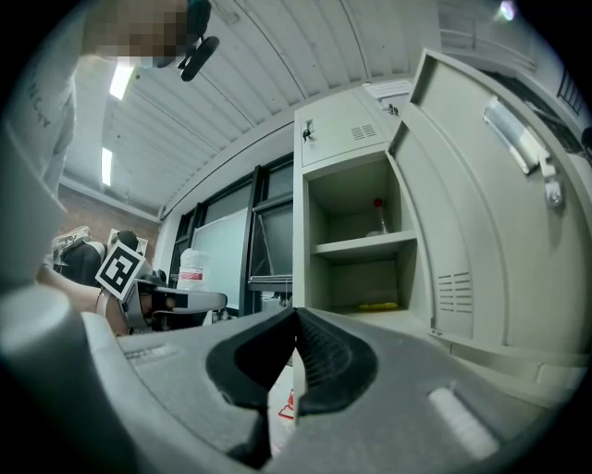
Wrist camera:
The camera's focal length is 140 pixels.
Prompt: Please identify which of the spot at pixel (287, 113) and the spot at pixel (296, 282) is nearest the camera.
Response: The spot at pixel (296, 282)

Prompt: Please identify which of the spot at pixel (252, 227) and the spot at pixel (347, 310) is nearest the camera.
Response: The spot at pixel (347, 310)

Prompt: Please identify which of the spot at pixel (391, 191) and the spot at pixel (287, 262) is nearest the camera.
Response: The spot at pixel (391, 191)

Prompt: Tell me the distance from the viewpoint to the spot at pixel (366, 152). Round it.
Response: 32 cm

